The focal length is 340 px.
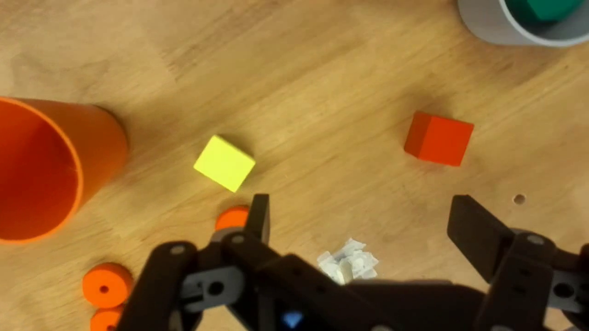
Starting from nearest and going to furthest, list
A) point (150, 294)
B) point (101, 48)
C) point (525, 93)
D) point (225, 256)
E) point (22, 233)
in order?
point (150, 294), point (225, 256), point (22, 233), point (101, 48), point (525, 93)

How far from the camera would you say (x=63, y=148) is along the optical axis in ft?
0.824

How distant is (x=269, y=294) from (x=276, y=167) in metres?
0.175

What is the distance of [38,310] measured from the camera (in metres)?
0.285

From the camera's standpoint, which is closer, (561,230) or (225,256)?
(225,256)

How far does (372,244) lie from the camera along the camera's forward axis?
0.286m

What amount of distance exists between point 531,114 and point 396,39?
0.408 ft

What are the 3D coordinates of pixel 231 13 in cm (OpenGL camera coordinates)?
(-4.5, 10.7, -23.4)

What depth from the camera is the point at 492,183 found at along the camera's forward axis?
27.8cm

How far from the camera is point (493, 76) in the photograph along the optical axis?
0.836 feet

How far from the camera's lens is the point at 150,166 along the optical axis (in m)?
0.258

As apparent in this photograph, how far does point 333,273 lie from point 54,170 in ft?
0.751

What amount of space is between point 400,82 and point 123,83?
201mm

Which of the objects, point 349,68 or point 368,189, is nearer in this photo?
point 349,68

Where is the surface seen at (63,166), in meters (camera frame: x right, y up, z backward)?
(-0.171, 0.001, -0.249)

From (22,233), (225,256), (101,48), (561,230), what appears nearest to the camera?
(225,256)

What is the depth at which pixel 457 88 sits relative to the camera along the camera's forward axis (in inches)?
10.06

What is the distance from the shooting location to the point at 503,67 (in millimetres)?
254

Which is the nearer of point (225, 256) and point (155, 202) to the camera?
point (225, 256)

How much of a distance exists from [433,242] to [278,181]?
143 millimetres

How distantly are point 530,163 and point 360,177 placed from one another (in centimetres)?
14.0

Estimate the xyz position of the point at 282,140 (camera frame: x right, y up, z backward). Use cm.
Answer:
(-1.0, 2.1, -25.8)

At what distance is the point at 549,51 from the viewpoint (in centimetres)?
25.2
